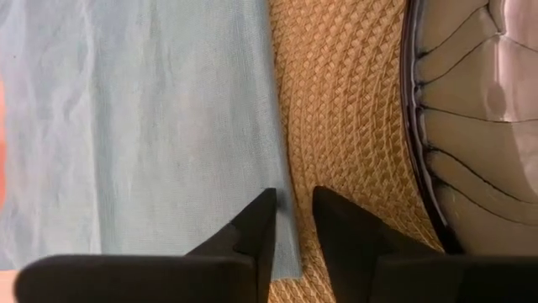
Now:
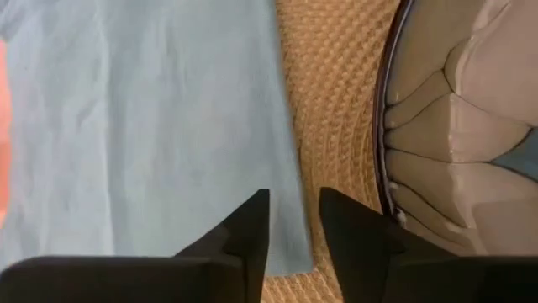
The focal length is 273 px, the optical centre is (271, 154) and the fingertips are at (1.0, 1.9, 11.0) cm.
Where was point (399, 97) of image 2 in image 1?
[434, 42]
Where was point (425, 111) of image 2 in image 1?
[467, 58]
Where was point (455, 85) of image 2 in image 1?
[503, 22]
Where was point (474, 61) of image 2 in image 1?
out of view
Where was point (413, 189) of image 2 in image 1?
[457, 158]
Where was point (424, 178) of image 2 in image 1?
[471, 144]
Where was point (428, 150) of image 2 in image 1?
[470, 108]
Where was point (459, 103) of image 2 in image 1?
[507, 44]
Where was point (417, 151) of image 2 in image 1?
[458, 111]
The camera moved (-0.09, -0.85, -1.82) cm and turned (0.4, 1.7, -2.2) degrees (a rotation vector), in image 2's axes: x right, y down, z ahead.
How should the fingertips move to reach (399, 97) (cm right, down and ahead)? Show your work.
Same point in image 1: (434, 42)
Lens distortion: small
With the camera's turn undone = (434, 42) rotated by (-0.4, -1.7, 2.2) degrees = (427, 52)
Parallax in y = 52 - 97 = -45 px
Pixels from centre = 52 - 154 = -102 px
Depth = (focal length · move down - pixels from centre · move ahead) / parallax = (273 · (-0.85) - (-102) · (-1.82)) / (-45) = (-232.05 - 185.64) / (-45) = -417.69 / (-45) = 9.3 cm
Right of the camera = (x - centre x) · depth / focal length = (399 - 271) · 9.3 / 273 = 4.4 cm
Down from the camera = (y - centre y) · depth / focal length = (97 - 154) · 9.3 / 273 = -1.9 cm
Offset = (right, down, depth) - fingertips = (4.4, -1.9, 9.3) - (1.0, 1.9, 11.0) = (3.4, -3.8, -1.7) cm
Between the fingers? no
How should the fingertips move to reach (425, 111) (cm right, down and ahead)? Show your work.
Same point in image 1: (467, 58)
Lens distortion: small
With the camera's turn undone = (467, 58) rotated by (-0.4, -1.7, 2.2) degrees = (458, 69)
Parallax in y = 69 - 111 = -42 px
Pixels from centre = 69 - 154 = -85 px
Depth = (focal length · move down - pixels from centre · move ahead) / parallax = (273 · (-0.85) - (-85) · (-1.82)) / (-42) = (-232.05 - 154.7) / (-42) = -386.75 / (-42) = 9.2 cm
Right of the camera = (x - centre x) · depth / focal length = (425 - 271) · 9.2 / 273 = 5.2 cm
Down from the camera = (y - centre y) · depth / focal length = (111 - 154) · 9.2 / 273 = -1.4 cm
Offset = (right, down, depth) - fingertips = (5.2, -1.4, 9.2) - (1.0, 1.9, 11.0) = (4.2, -3.3, -1.8) cm
Between the fingers? no
